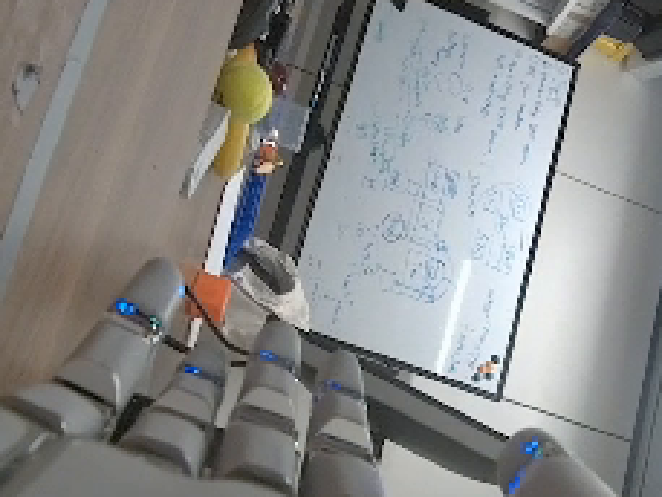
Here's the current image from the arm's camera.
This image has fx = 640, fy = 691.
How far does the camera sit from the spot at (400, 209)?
around 218.0 centimetres
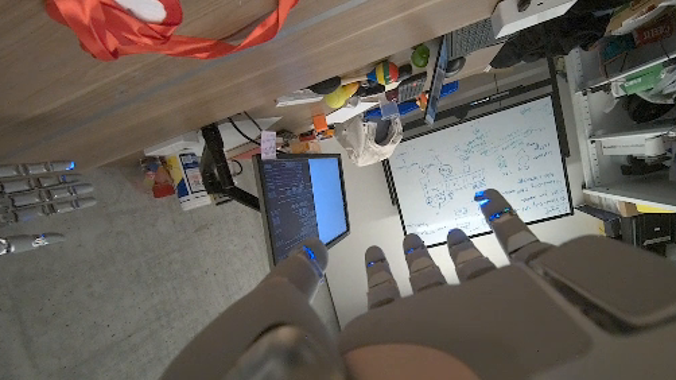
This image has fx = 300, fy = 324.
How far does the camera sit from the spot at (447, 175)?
around 212.7 centimetres
